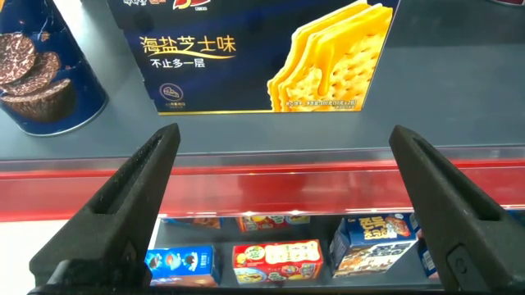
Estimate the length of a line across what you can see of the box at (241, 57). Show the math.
Physical span ~ 15.6 cm
Edge pixels: (134, 57), (380, 57)
Span in the image = 380 - 134 = 246 px
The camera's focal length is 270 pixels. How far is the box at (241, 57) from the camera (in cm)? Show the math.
Distance from the camera = focal length * physical span / span in the image = 270 * 15.6 / 246 = 17.1 cm
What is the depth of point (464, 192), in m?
0.086
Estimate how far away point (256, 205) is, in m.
0.188
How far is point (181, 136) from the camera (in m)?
0.192
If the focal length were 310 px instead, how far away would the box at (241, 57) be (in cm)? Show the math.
Distance from the camera = focal length * physical span / span in the image = 310 * 15.6 / 246 = 19.7 cm
